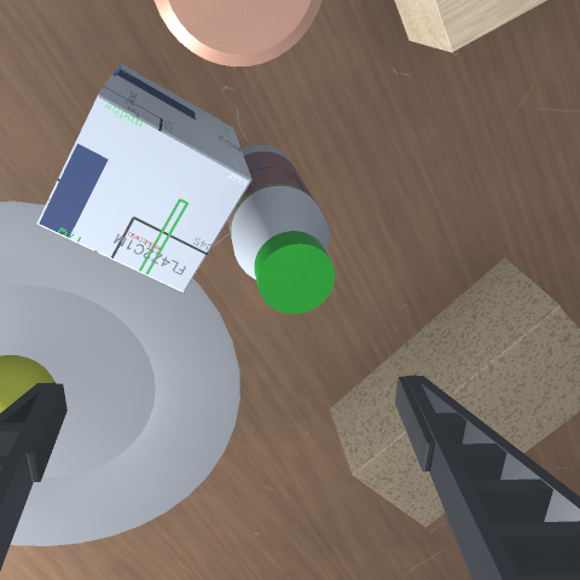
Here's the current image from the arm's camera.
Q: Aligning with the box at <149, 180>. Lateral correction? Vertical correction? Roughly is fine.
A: 3 centimetres to the left; 1 centimetre up
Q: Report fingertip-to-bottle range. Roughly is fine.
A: 11 centimetres
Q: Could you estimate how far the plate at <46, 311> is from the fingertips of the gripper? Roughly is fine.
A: 26 centimetres
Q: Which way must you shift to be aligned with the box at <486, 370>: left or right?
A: right
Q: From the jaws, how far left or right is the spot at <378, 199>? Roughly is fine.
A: 9 centimetres to the right
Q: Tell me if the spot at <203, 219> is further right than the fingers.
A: no
